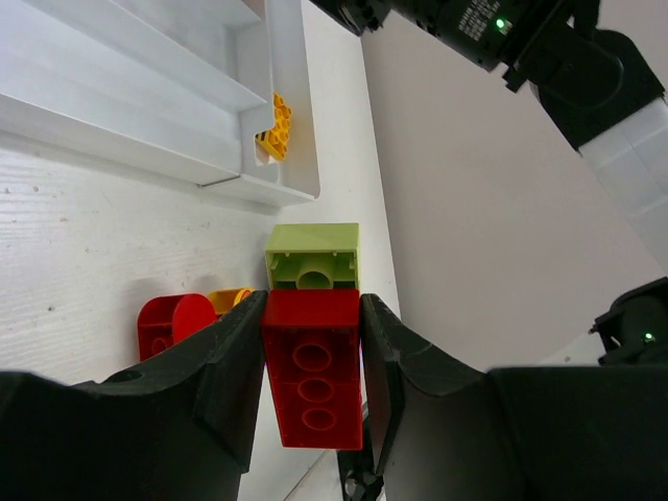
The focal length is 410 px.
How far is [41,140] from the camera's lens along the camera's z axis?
0.212 m

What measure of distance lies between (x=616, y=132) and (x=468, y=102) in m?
0.527

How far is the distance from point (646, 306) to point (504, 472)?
40.9 centimetres

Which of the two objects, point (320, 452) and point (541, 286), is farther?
point (541, 286)

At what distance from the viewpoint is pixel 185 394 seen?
6.3 cm

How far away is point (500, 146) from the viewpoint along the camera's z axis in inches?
28.98

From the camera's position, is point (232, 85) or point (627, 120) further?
point (232, 85)

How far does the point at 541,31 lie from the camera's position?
24.3 centimetres

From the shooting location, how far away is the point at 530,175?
720 mm

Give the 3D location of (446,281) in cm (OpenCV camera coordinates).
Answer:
(21.3, 4.9, 79.3)

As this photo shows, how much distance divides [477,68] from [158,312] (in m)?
0.719

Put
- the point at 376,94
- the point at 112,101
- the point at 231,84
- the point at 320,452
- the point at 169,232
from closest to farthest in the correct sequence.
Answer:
the point at 112,101
the point at 169,232
the point at 231,84
the point at 320,452
the point at 376,94

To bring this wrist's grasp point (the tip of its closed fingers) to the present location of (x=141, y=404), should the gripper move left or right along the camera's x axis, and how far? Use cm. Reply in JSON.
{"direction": "left", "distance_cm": 1.8}

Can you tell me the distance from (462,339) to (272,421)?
51.5cm

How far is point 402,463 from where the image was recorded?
6.5 centimetres

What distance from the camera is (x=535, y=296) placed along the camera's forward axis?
2.403 feet

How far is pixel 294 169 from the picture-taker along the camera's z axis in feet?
1.409

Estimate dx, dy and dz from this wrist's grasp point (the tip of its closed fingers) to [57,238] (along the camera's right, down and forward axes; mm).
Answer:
(-144, -26, 68)

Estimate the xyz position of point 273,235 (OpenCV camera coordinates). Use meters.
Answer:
(-0.022, -0.007, 0.146)

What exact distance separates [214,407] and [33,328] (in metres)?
0.179

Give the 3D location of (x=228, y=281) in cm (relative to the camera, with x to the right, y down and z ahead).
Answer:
(-9.0, 2.1, 34.0)

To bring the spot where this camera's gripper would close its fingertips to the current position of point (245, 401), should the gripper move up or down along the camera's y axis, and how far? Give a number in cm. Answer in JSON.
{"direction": "down", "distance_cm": 2.1}

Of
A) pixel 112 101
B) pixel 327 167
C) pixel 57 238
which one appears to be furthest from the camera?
pixel 327 167

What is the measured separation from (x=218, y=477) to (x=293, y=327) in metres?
0.052

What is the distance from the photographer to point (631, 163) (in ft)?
0.903

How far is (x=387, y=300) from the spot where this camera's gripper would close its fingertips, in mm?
596
